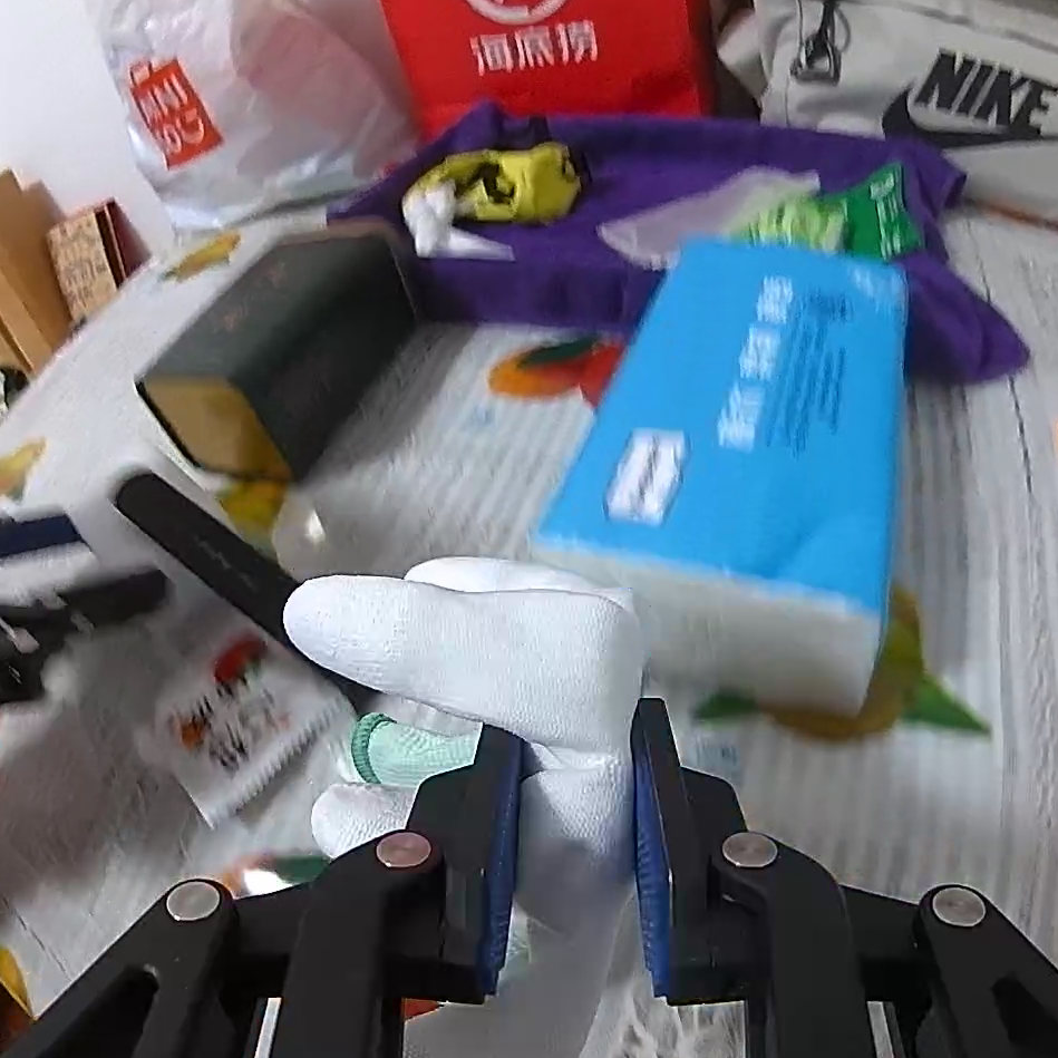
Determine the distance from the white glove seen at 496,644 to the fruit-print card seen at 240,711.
Around 14.4 centimeters
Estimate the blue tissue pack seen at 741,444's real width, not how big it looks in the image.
Around 8.4 centimeters
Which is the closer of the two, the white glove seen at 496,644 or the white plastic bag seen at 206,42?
The white glove
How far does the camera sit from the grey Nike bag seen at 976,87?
Around 29.6 centimeters
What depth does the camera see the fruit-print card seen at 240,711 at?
Around 20.5 centimeters
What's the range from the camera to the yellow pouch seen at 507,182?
Around 38.3 centimeters
